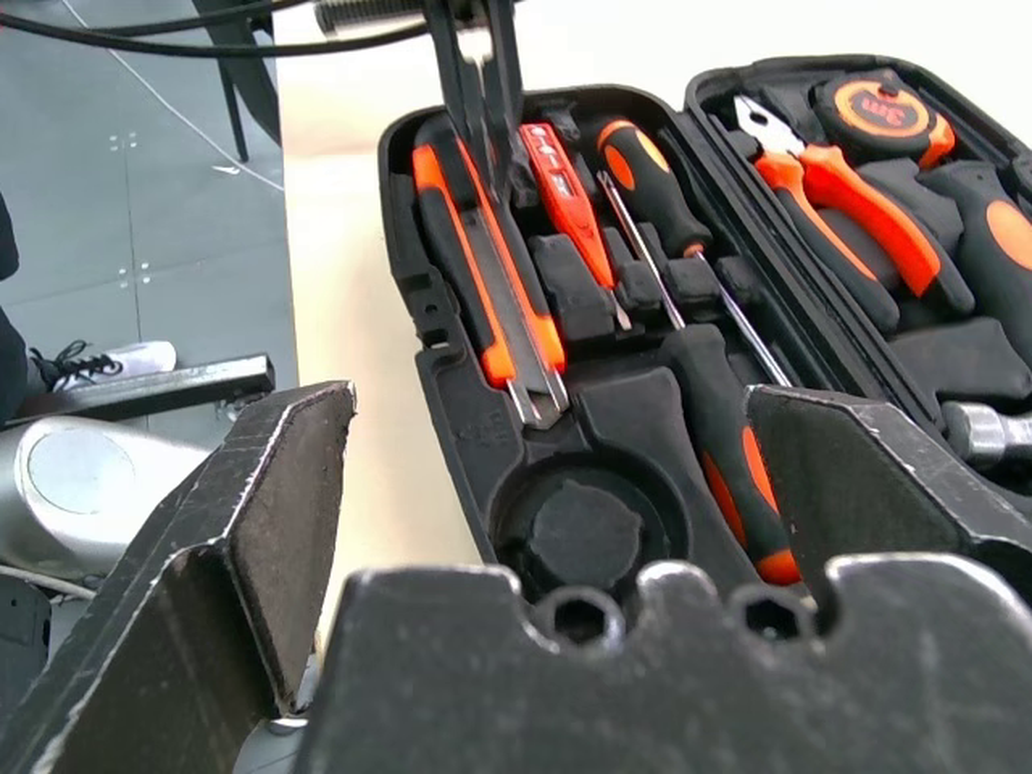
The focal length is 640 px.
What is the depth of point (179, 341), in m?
1.130
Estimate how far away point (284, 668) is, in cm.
6.8
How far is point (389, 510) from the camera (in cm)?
21.3
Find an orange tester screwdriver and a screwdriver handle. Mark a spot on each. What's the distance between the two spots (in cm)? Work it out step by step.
Orange tester screwdriver: pixel (565, 197), depth ≈ 27.0 cm
Screwdriver handle: pixel (650, 189), depth ≈ 27.3 cm
Difference across the image ≈ 3.7 cm
Depth difference = 27.3 - 27.0 = 0.3 cm
Straight-line distance = √(difference across the image² + depth difference²) = √(3.7² + 0.3²) = 3.7 cm
